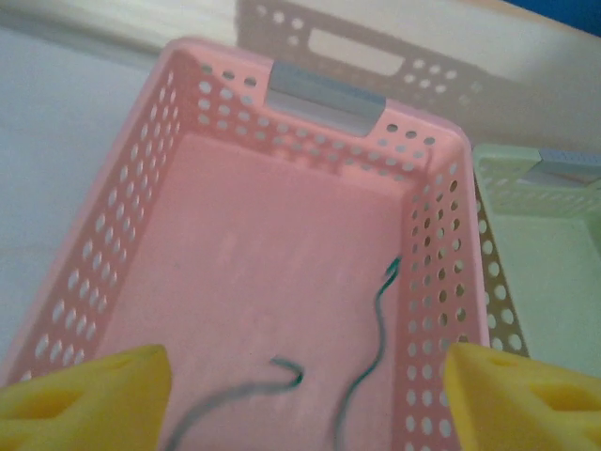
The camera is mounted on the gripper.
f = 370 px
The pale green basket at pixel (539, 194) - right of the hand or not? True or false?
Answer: True.
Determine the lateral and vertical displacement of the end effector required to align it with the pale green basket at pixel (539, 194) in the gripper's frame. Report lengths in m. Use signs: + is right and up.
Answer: 0.201, -0.041
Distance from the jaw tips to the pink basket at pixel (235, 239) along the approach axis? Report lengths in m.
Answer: 0.164
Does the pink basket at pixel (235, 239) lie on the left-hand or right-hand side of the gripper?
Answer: left
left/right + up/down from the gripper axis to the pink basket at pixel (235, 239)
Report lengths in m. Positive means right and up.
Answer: -0.050, -0.052
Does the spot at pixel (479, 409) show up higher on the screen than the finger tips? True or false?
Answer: False.
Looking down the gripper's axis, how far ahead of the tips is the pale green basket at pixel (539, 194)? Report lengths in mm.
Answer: 226
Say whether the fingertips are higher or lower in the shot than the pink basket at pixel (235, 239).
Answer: Lower.
